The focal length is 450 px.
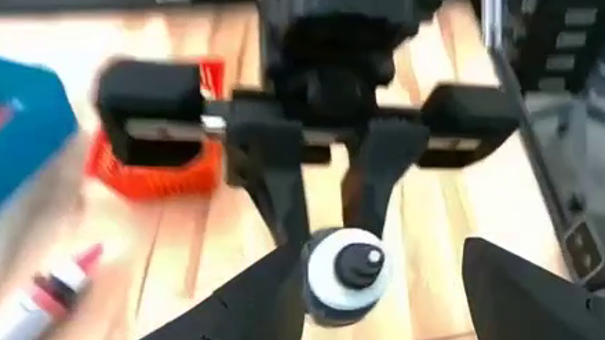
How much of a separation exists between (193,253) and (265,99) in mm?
252

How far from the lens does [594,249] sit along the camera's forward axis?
1.052ft

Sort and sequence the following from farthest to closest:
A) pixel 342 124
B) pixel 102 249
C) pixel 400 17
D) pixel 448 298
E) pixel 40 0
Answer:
pixel 40 0 > pixel 102 249 > pixel 448 298 > pixel 342 124 > pixel 400 17

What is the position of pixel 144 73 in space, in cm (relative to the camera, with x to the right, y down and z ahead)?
(-5.9, -3.6, 17.5)

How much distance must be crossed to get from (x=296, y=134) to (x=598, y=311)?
4.97 inches

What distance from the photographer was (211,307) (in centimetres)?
7.1

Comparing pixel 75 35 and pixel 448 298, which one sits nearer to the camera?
pixel 448 298

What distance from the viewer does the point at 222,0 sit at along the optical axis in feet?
2.12

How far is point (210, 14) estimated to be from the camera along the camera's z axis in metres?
0.64

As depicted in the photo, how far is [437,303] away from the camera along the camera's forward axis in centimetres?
35.3

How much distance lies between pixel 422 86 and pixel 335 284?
0.42 metres

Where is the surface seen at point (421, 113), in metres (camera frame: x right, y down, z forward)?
(0.057, -0.027, 0.211)

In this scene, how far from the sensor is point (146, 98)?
172mm

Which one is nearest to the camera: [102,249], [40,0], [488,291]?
[488,291]

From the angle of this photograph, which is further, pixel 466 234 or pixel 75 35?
pixel 75 35

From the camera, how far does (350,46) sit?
171mm

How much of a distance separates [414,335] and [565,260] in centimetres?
14.9

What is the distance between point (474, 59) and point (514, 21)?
16.0 cm

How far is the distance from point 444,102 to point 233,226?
10.52 inches

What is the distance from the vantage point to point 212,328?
64mm

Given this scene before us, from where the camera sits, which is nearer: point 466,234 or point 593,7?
point 466,234

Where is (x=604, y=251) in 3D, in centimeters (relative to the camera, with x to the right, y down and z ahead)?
(22.5, 6.1, 31.0)

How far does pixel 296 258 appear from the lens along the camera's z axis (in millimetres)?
92
